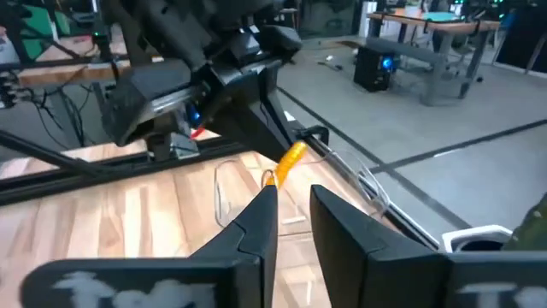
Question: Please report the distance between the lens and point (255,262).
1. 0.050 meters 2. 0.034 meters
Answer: 1

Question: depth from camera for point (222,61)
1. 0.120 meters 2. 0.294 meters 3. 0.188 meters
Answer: 3

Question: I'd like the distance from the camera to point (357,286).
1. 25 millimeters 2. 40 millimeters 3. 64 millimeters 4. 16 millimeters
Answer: 3

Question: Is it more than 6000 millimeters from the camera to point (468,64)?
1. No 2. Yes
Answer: 1

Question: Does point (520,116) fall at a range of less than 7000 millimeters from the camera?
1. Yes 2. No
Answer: 1

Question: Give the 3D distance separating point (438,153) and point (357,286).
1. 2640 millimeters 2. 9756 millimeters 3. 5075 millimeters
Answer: 1

